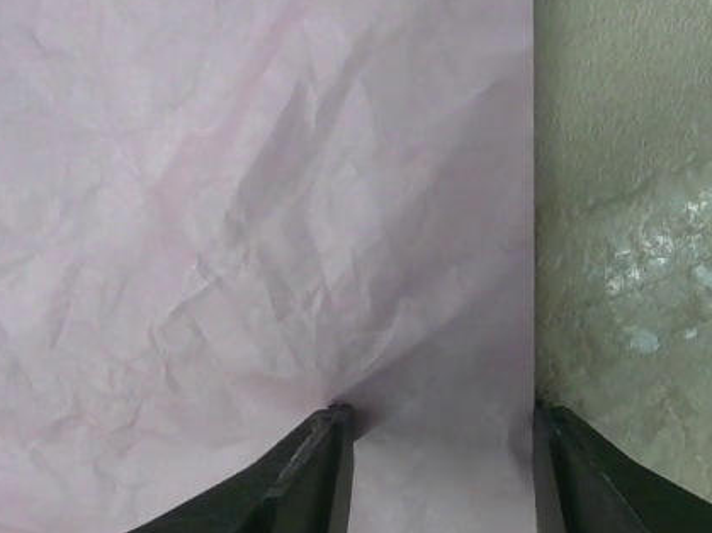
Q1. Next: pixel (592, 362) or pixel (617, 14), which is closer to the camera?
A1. Pixel (617, 14).

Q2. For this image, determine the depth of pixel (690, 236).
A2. 131 millimeters.

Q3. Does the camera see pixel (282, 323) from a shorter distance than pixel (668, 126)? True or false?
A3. False.

